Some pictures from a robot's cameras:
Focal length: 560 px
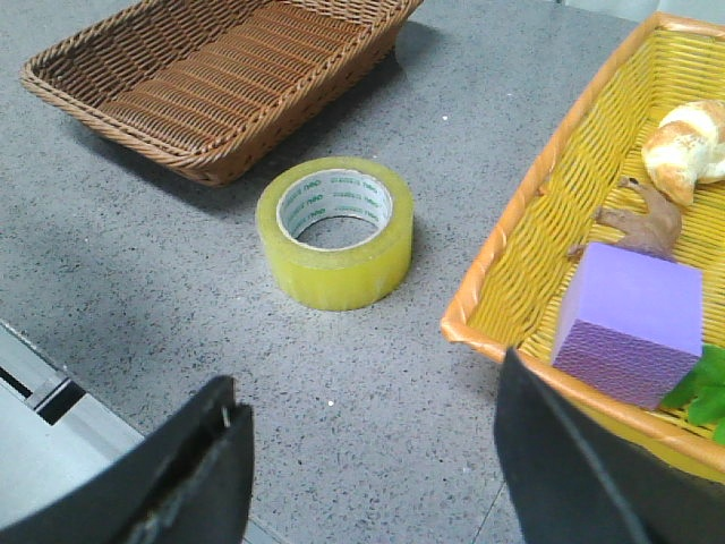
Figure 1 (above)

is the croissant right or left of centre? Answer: Right
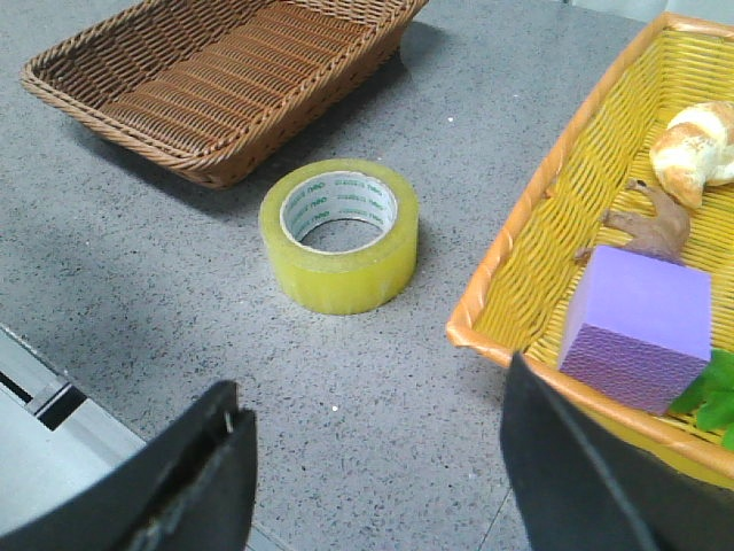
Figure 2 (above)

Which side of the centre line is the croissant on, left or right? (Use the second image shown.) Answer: Right
